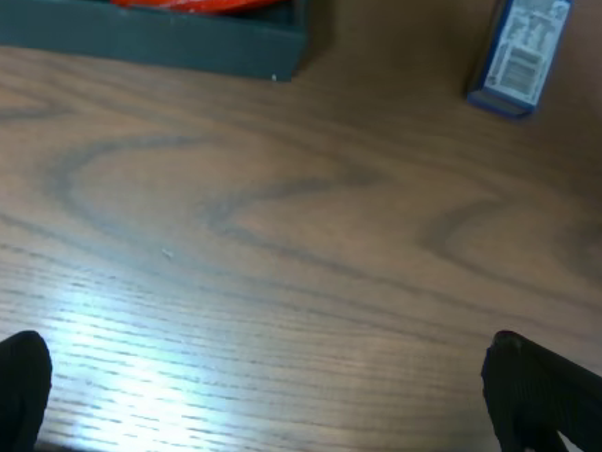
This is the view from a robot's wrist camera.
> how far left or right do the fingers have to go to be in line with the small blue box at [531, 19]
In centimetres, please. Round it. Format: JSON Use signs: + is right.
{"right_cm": 16}
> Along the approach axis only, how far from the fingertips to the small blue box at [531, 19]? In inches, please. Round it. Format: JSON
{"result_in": 9}
